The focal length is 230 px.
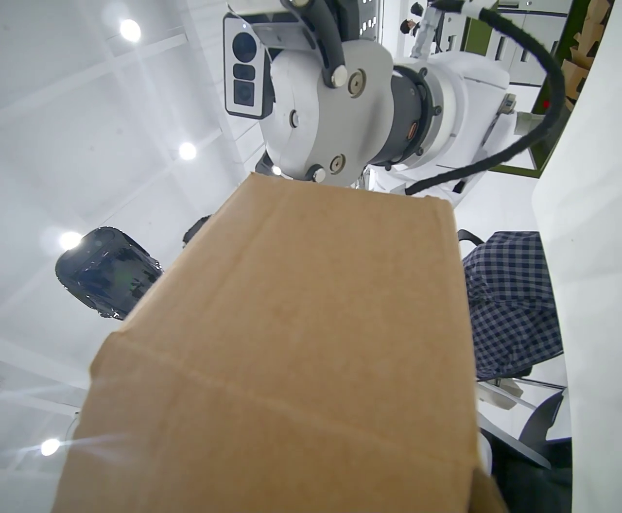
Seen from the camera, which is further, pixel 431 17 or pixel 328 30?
pixel 431 17

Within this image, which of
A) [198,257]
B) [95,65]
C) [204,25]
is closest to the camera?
[198,257]

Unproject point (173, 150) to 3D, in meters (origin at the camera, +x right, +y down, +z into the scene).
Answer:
(-2.092, -1.527, 3.680)

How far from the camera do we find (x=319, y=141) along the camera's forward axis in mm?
107

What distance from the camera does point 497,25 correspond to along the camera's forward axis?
10.3 centimetres

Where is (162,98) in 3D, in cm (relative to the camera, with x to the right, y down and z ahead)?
(-214.0, -222.6, 338.6)

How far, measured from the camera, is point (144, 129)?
10.830ft

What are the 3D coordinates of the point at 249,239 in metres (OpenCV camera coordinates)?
(-0.018, -0.002, 0.078)

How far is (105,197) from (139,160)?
72.1 centimetres

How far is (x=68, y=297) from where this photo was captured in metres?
2.705

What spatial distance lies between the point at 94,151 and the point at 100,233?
361.4cm

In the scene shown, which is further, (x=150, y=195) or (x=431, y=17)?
(x=150, y=195)

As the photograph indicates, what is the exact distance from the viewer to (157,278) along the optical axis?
0.487 m

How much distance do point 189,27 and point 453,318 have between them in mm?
4937

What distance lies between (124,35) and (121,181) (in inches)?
77.65

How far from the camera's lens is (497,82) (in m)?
0.155

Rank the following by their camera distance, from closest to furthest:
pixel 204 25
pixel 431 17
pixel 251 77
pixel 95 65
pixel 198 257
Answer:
pixel 198 257 → pixel 431 17 → pixel 251 77 → pixel 95 65 → pixel 204 25

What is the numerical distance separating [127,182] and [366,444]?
422.8 centimetres

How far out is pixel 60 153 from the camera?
2.619 metres

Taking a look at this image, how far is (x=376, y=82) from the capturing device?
105 millimetres

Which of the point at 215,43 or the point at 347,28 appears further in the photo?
the point at 215,43

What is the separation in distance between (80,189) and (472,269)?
4.112 m

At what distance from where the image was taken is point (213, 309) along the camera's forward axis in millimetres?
61
